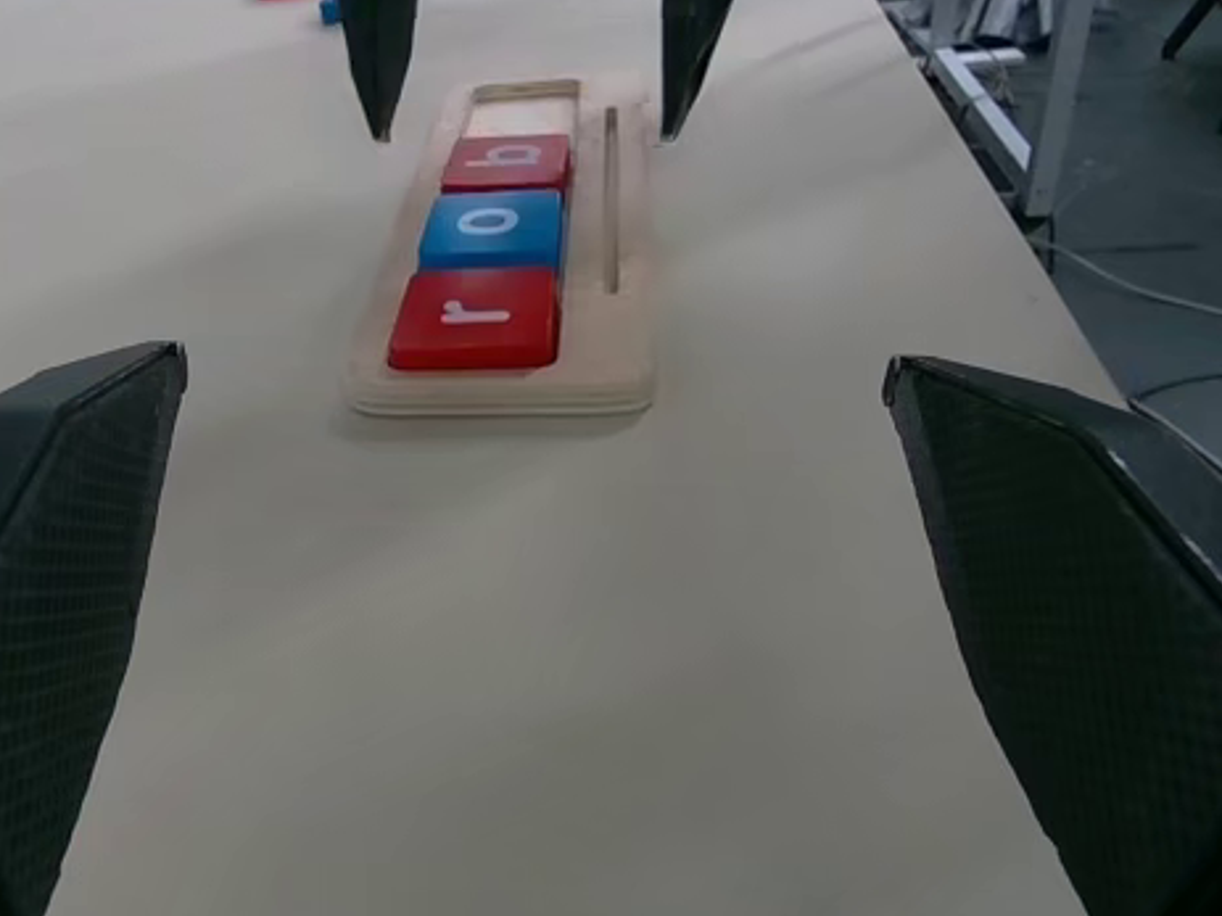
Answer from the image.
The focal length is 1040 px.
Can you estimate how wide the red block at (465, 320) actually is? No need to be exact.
32 millimetres

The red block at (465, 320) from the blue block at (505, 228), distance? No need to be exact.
37 millimetres

